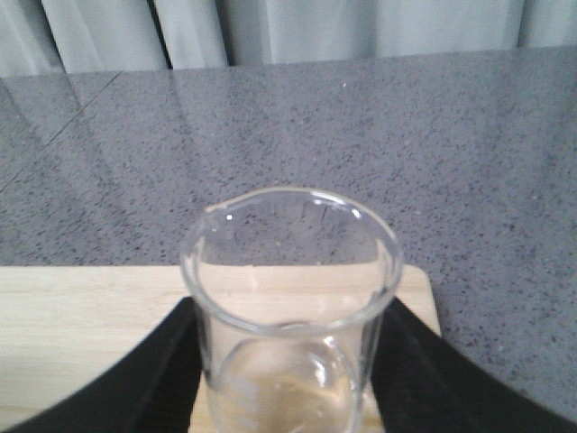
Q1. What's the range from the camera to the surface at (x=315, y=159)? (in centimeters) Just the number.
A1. 31.3

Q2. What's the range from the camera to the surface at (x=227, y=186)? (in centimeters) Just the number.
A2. 29.6

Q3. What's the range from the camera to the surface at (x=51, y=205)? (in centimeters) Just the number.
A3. 29.4

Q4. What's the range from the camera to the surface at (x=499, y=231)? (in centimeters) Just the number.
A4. 23.8

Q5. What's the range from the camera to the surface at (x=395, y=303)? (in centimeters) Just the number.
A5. 10.5

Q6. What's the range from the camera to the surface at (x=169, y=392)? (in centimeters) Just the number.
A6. 8.2

